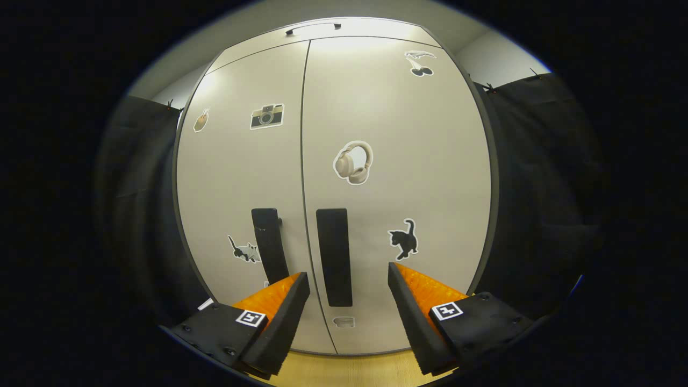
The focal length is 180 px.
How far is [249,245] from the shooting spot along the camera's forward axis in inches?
8.34

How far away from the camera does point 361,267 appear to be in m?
0.211

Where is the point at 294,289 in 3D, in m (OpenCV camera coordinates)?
(-0.038, 0.079, 0.109)

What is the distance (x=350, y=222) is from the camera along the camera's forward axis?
0.202m

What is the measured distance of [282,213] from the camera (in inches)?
8.00

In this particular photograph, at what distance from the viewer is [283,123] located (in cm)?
18.9

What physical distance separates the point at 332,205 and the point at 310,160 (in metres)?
0.065

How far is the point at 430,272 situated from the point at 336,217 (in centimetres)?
17.3

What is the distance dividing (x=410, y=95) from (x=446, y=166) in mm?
117

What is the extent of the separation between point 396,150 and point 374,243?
0.130 m

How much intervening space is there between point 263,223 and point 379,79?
9.77 inches

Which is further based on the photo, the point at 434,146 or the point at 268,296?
the point at 434,146

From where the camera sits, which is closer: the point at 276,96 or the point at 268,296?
the point at 268,296

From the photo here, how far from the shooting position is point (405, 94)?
178 millimetres

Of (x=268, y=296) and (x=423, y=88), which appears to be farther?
(x=423, y=88)

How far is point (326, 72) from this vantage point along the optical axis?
0.177 m

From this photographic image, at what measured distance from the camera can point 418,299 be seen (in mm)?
83

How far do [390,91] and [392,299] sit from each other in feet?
1.115

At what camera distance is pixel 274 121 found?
0.188m

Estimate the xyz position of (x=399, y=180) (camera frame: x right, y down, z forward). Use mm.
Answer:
(64, -23, 193)

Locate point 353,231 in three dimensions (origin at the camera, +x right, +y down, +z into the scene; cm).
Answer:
(1.0, 4.7, 20.4)
